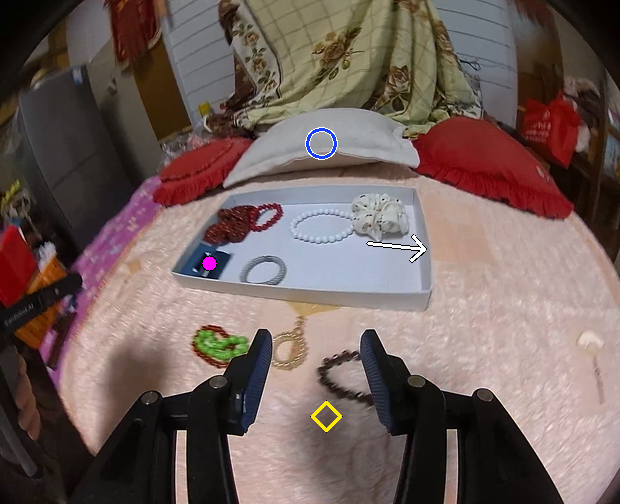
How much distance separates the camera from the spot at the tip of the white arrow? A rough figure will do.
10 inches.
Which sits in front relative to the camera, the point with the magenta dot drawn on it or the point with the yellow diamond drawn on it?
The point with the yellow diamond drawn on it.
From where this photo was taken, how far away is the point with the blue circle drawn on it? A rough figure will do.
16 inches.
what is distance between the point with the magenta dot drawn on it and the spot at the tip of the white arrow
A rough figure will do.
11 inches.
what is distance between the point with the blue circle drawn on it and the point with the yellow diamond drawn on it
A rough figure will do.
17 inches.
